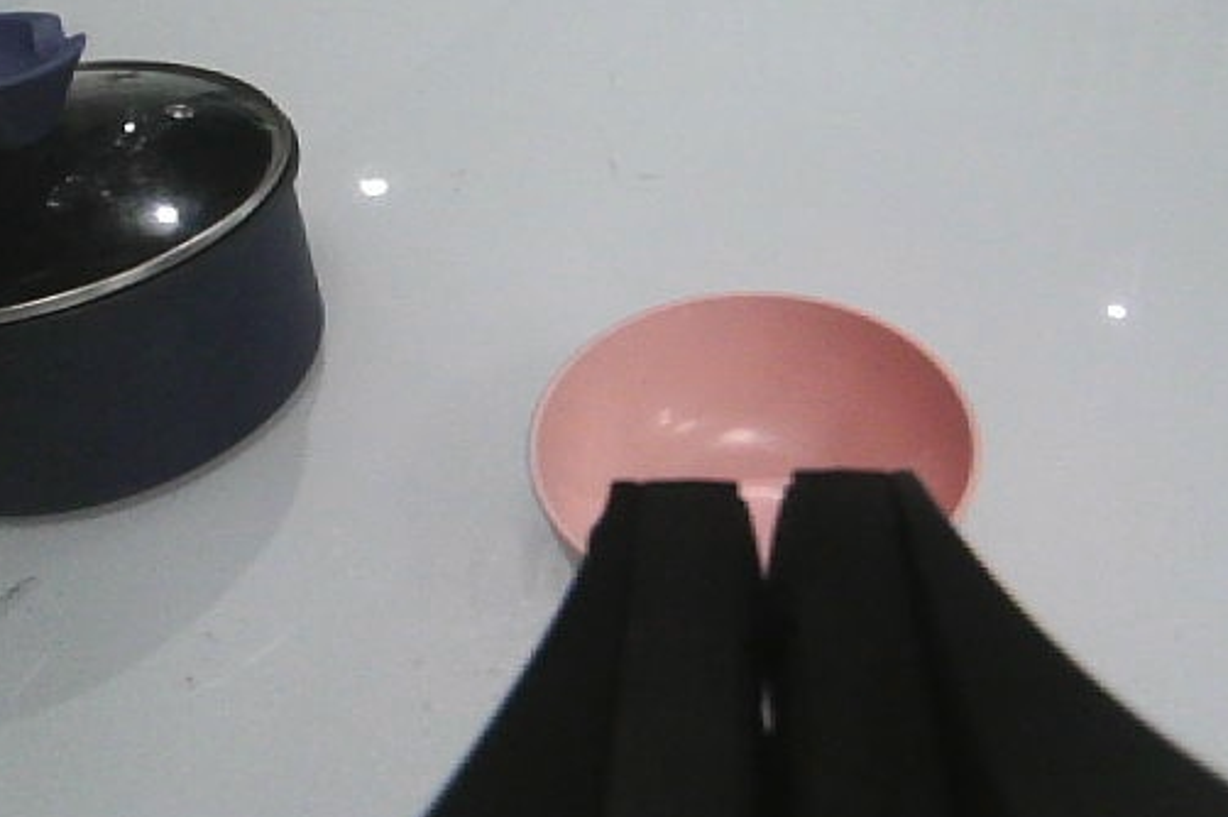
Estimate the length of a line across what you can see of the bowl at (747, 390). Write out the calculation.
True span ≈ 13.0 cm
Opposite edges: (534, 425), (974, 425)
Span in pixels = 974 − 534 = 440 px
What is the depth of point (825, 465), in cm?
40.2
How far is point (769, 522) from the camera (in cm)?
37.9
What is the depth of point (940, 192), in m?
0.578
